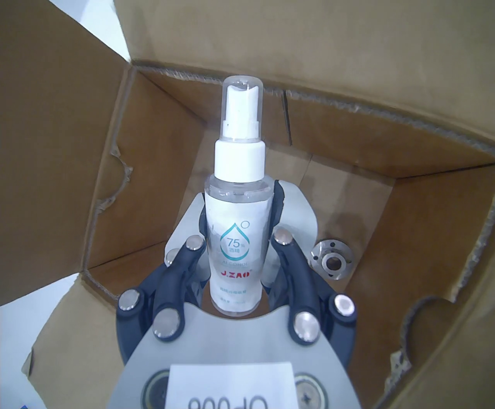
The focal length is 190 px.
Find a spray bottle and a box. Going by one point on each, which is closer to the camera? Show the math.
Spray bottle: at (238, 192), depth ~ 9.5 cm
Box: at (379, 118), depth ~ 12.4 cm
Depths: 9.5 < 12.4
Answer: spray bottle
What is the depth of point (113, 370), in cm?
14.5
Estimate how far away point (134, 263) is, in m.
0.23
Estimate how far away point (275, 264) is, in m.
0.09
